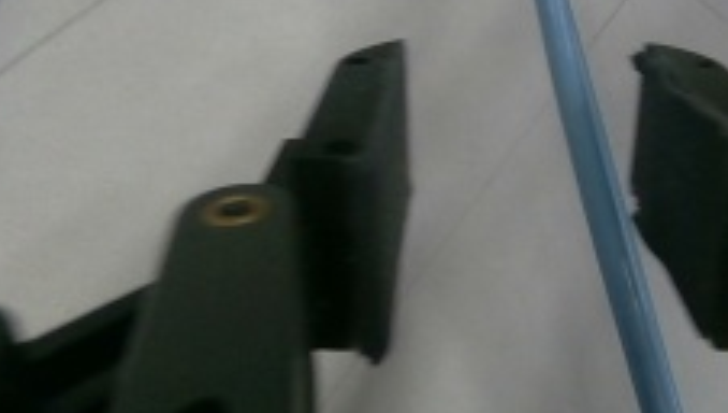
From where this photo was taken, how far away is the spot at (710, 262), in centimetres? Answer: 8.5 centimetres from the camera.
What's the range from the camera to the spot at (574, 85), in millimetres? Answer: Maybe 171 millimetres.
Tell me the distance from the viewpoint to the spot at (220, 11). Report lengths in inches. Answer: The spot at (220, 11) sits about 6.5 inches away.
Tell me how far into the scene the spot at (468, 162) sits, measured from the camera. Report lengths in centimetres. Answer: 16.0 centimetres or so.
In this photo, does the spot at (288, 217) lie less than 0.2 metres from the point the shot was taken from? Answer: Yes
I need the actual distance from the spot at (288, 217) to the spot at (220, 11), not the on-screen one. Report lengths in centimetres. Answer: I get 9.9 centimetres.
